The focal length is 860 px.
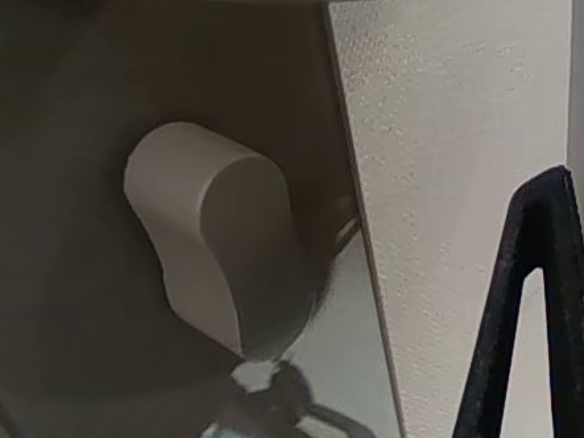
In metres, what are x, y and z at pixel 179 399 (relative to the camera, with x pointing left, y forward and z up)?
(0.026, 0.219, -0.043)

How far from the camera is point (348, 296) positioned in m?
0.25

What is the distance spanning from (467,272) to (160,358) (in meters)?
0.12

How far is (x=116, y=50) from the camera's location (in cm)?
17.0

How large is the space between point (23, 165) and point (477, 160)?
0.482ft

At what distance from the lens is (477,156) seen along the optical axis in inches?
10.63

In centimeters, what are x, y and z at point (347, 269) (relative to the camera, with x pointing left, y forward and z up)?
(-1.6, 24.5, -1.4)

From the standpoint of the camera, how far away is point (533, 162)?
291 millimetres

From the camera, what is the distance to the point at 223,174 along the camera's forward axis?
16.9 centimetres

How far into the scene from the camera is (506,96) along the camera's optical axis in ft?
0.88

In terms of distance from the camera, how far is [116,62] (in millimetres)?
171

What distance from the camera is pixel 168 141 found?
17.8cm

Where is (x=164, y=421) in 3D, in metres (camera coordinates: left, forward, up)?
(0.029, 0.218, -0.048)

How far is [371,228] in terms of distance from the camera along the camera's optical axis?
25.0cm
